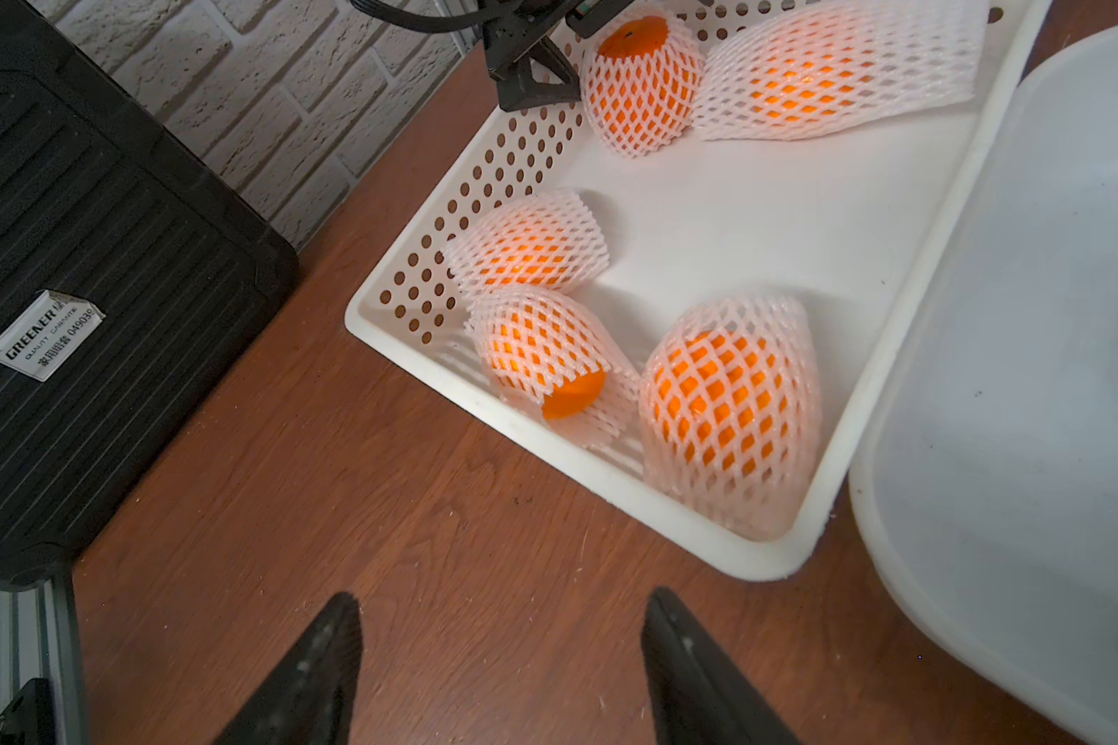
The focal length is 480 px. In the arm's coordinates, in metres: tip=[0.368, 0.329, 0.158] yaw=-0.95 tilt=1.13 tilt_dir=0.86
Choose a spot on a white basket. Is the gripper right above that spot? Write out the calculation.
White basket: pixel (825, 218)
Spot straight below the gripper: (655, 665)
Error right in the picture ≈ 0.126 m
Error up in the picture ≈ 0.193 m
Picture right, in the arm's axes = (cos(yaw), sin(yaw)) = (cos(-0.95), sin(-0.95)) = (0.582, -0.813)
Picture up, in the arm's axes = (-sin(yaw), cos(yaw)) = (0.813, 0.582)
Move = error right × picture right + error up × picture up = 0.126 × (0.582, -0.813) + 0.193 × (0.813, 0.582) = (0.230, 0.010) m
Target = tip + move = (0.368, 0.329) + (0.230, 0.010) = (0.598, 0.339) m
Distance to move = √(0.230² + 0.010²) = 0.230 m
Lined up (within 0.02 m)? 0.230 ≥ 0.02, so no
